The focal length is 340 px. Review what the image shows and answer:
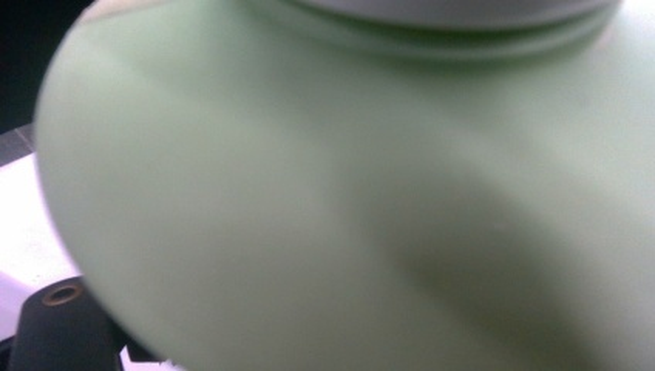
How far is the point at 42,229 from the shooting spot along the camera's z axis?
31.7 centimetres

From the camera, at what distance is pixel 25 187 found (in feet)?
1.129

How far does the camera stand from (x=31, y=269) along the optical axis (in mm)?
294
